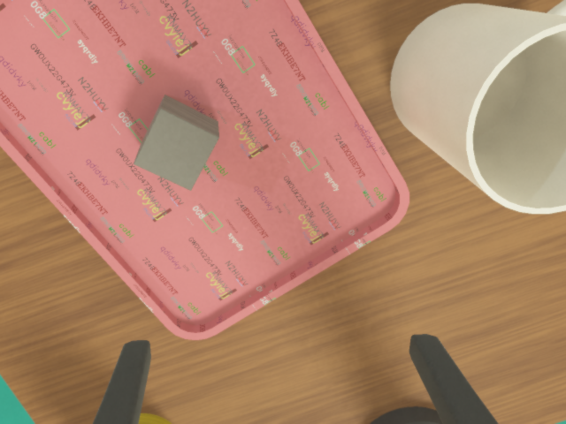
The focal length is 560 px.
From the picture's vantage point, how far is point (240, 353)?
0.435 meters

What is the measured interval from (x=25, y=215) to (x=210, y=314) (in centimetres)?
15.0

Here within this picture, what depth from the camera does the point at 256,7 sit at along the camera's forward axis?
33.0 cm

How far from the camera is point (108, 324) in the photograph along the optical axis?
41.0 cm

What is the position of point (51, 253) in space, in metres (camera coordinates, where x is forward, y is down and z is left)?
(0.380, 0.029, 0.162)

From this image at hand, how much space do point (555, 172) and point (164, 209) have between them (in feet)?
0.777

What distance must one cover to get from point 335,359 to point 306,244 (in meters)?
0.110

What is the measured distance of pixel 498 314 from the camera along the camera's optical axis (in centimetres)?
45.0

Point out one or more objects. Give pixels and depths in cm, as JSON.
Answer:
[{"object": "tray", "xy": [102, 101], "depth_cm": 34.0}, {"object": "mug", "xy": [528, 108], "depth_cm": 36.1}, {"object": "block", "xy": [178, 143], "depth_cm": 31.9}]

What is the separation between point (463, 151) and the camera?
26.7 cm

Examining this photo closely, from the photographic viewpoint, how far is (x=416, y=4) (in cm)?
34.5

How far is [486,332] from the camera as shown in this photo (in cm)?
45.6

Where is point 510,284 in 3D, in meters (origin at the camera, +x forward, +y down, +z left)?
(0.440, 0.056, -0.175)

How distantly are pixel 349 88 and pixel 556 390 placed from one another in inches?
13.08

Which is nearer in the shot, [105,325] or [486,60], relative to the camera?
[486,60]

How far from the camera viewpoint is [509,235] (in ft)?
1.382
